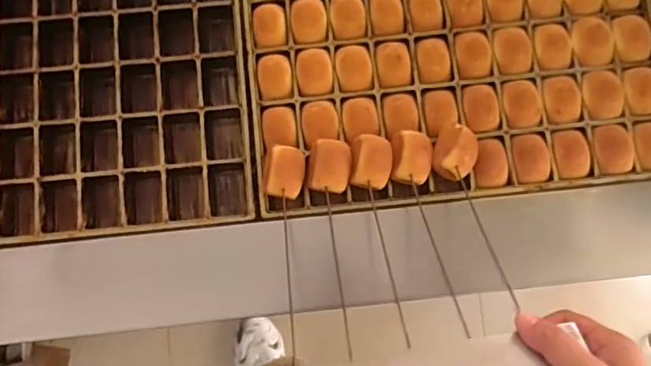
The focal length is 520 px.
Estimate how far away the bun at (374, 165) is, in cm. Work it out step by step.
Edge pixels: (373, 134), (373, 189)
Physical span ~ 6.1 cm
Apparent span = 189 - 134 = 55 px
Depth = focal length * physical span / apparent span = 520 * 6.1 / 55 = 57.7 cm
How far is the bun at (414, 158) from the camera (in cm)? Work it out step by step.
Edge pixels: (411, 130), (411, 184)
Physical span ~ 6.0 cm
Apparent span = 184 - 130 = 54 px
Depth = focal length * physical span / apparent span = 520 * 6.0 / 54 = 57.8 cm
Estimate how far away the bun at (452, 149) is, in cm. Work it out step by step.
Edge pixels: (455, 124), (455, 181)
Physical span ~ 6.4 cm
Apparent span = 181 - 124 = 57 px
Depth = focal length * physical span / apparent span = 520 * 6.4 / 57 = 58.4 cm
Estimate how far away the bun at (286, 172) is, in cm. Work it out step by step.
Edge pixels: (287, 145), (287, 199)
Physical span ~ 5.9 cm
Apparent span = 199 - 145 = 54 px
Depth = focal length * physical span / apparent span = 520 * 5.9 / 54 = 56.8 cm
